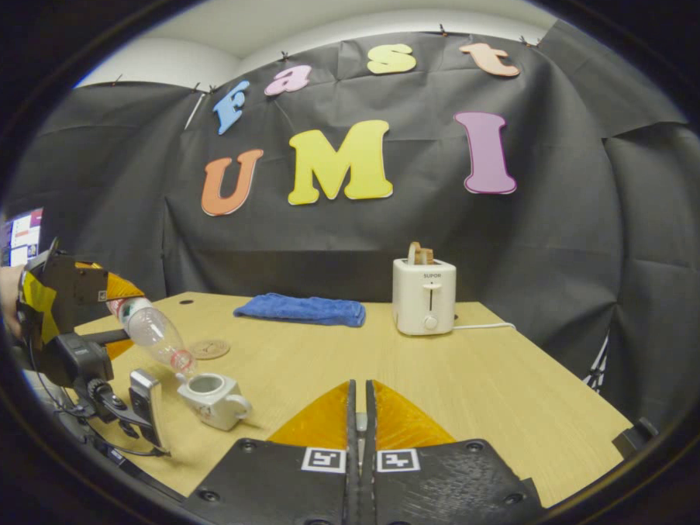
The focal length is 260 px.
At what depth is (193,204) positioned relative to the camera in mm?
932

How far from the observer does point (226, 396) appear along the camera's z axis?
19.9 centimetres

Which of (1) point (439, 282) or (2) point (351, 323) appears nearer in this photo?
(1) point (439, 282)

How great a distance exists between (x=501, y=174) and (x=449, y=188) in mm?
164

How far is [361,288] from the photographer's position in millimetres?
763

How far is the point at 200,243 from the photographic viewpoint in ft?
3.013

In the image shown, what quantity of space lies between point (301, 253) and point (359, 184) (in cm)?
31.2

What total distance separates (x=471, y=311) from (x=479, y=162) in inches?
19.03

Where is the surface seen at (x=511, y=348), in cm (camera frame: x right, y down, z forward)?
(30.8, 18.5, 37.2)

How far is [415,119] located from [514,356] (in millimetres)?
785

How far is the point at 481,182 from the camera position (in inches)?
22.88

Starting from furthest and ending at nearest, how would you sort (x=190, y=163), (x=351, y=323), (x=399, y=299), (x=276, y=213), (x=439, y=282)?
(x=190, y=163), (x=276, y=213), (x=351, y=323), (x=399, y=299), (x=439, y=282)

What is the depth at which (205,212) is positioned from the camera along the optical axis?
925mm

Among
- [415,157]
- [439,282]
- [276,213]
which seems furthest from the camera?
[276,213]

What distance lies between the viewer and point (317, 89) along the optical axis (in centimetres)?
76.2

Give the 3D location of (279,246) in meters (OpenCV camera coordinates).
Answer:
(-0.242, -0.061, 0.820)

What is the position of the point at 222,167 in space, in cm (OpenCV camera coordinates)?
(-56.3, -47.5, 90.9)

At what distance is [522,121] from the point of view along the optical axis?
1.626ft

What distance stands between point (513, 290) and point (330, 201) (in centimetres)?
64.9

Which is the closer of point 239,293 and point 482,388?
point 482,388

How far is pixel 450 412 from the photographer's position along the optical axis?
0.745 feet

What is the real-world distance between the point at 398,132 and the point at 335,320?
66.1cm

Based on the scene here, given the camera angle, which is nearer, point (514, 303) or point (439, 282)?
point (439, 282)
